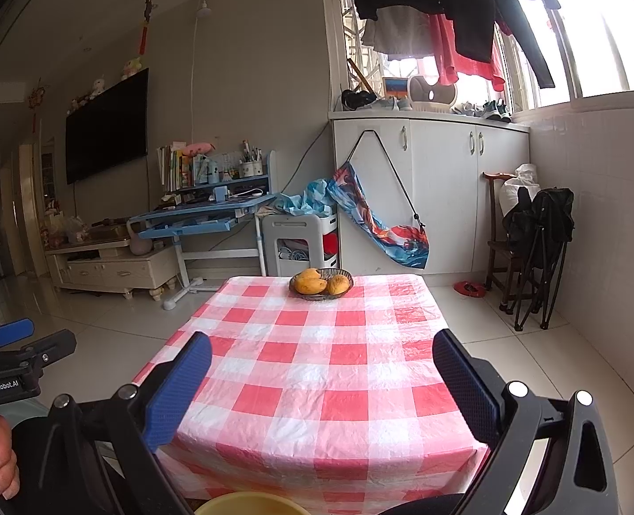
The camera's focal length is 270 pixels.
Input: how far away is the white cupboard at x=433, y=192 from the camera in this shot
(in centimeters) Just the number.
Output: 132
Input: Are the camera and the spot at x=234, y=146 separated by more than 83cm?
Output: yes
Input: i need the depth for the folded chair at x=539, y=245
(in centimeters) Just the number.
Output: 85
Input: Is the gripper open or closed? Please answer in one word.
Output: Open
Input: What distance is the spot at x=181, y=116 from the camera at in centimeters? Just the number.
Output: 152
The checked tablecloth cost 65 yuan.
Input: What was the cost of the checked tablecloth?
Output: The checked tablecloth cost 65 yuan.
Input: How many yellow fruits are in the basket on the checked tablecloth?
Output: Three fruits.
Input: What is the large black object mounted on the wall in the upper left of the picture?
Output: It is a flat-screen television.
